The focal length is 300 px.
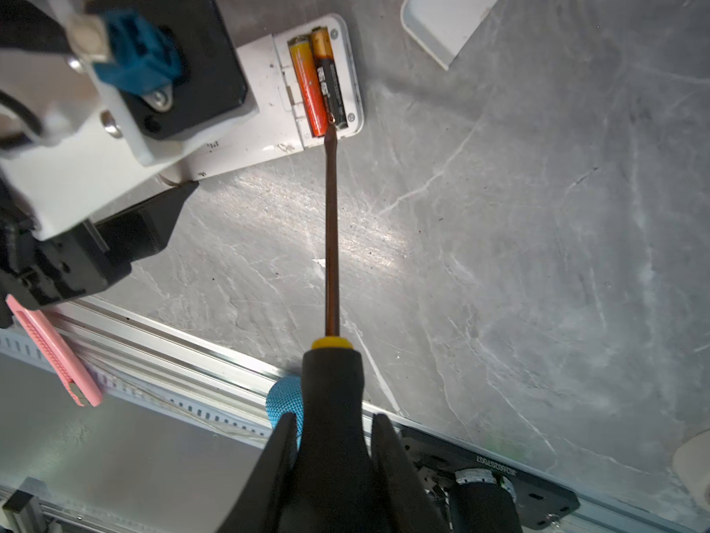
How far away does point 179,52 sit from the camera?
7.1cm

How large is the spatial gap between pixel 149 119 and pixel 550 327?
271mm

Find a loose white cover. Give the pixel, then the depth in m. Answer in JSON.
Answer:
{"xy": [443, 27], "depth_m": 0.154}

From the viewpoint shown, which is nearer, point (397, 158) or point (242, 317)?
point (397, 158)

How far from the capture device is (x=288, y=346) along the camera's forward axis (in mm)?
271

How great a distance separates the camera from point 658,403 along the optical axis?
0.265m

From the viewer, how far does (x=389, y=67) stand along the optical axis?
0.164 metres

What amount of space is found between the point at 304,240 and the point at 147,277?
14.7 cm

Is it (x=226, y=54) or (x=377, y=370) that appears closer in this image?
(x=226, y=54)

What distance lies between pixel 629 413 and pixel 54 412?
0.628 m

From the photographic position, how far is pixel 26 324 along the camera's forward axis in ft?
0.884

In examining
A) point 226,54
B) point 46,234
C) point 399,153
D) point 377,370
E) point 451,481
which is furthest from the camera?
point 451,481

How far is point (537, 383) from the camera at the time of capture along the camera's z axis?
26.7 cm

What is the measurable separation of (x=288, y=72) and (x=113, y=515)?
0.712m

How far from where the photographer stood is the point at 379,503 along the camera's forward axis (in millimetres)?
68

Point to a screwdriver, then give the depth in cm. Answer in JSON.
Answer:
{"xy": [332, 231], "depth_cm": 11.9}

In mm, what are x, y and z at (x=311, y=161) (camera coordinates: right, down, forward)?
(-29, -63, 190)

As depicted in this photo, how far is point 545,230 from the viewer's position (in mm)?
203

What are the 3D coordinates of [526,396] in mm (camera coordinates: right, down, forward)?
(147, 105, 274)
